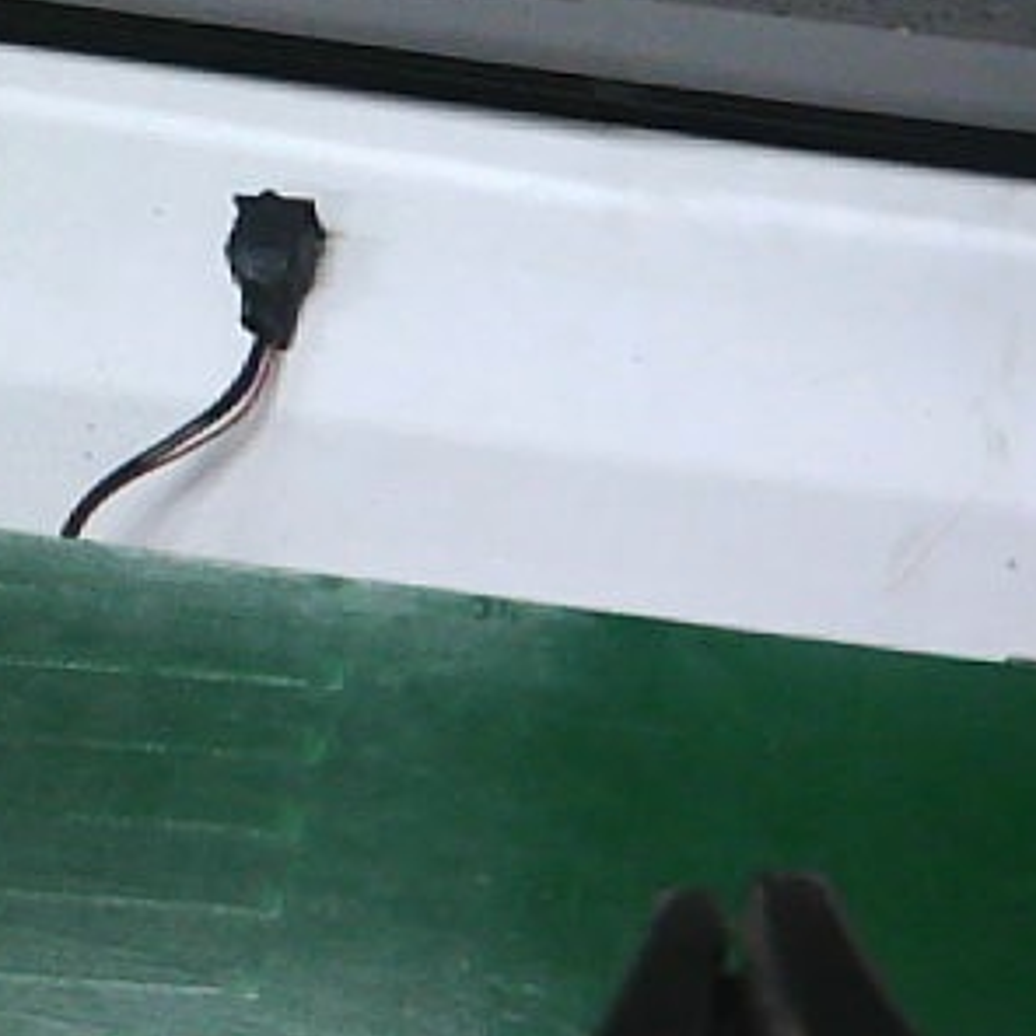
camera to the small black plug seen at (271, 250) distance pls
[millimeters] 437
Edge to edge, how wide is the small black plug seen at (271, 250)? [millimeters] 20
